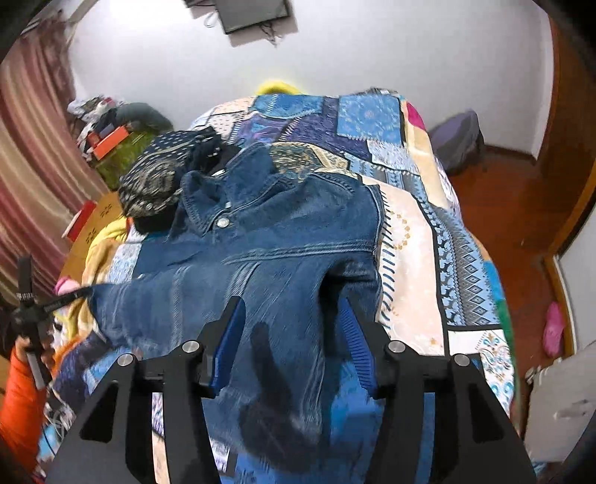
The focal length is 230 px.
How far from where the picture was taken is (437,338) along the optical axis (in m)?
0.178

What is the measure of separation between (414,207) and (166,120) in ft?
5.964

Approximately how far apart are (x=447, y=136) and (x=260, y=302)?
1.445m

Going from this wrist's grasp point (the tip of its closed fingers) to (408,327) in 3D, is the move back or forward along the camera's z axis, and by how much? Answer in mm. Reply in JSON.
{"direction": "forward", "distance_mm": 63}

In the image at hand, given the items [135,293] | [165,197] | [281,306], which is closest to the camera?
[281,306]

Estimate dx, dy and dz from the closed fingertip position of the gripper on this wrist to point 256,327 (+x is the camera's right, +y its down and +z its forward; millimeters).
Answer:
(-23, 15, 12)

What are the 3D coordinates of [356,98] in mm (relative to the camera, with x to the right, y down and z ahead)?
(207, -466, 589)

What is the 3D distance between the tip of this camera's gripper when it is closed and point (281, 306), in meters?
0.014

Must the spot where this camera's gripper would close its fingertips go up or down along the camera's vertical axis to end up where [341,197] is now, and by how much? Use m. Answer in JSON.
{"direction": "up", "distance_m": 0.098}

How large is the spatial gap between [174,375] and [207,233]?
330mm

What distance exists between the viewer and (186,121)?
1.436m

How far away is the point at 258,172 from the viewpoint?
0.332 meters

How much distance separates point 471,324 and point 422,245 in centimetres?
11.2

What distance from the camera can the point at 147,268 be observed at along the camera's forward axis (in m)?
0.399

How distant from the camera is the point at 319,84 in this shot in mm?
1155

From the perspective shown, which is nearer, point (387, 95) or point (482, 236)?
point (387, 95)

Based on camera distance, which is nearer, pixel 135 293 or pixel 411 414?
pixel 411 414

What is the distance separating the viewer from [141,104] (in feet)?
3.774

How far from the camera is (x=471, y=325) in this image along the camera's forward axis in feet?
0.587

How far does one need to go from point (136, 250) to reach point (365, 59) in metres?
1.466

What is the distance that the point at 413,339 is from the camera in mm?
181

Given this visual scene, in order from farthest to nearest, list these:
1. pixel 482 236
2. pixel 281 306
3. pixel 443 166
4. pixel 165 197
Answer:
1. pixel 443 166
2. pixel 482 236
3. pixel 165 197
4. pixel 281 306

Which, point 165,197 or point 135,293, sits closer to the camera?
point 135,293

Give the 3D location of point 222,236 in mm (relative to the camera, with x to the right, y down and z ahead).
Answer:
(-107, -17, 352)

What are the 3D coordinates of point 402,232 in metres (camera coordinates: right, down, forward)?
(0.135, -0.018, 0.251)

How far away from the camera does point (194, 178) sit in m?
0.355

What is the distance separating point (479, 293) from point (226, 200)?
402 mm
